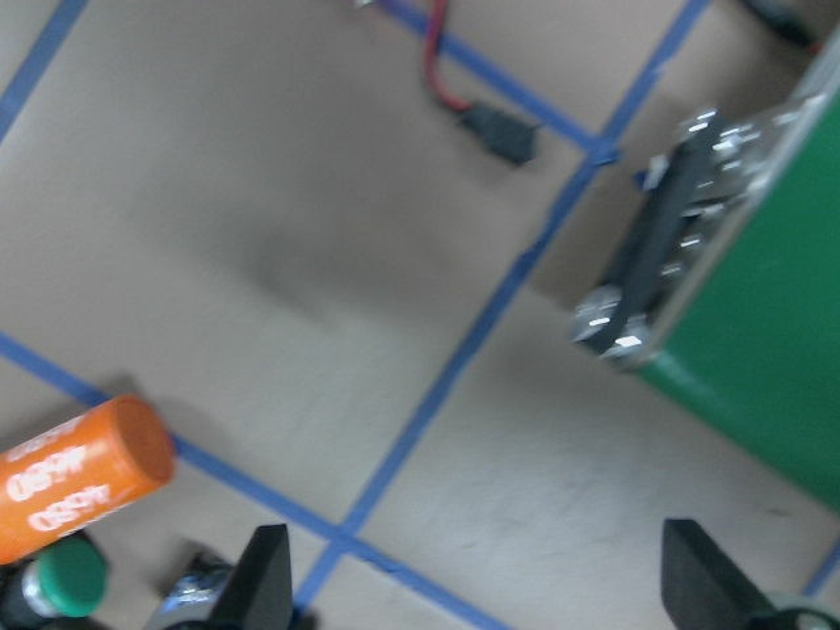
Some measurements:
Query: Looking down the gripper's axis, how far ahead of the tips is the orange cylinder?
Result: ~0.094 m
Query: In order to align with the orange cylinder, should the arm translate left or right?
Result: left
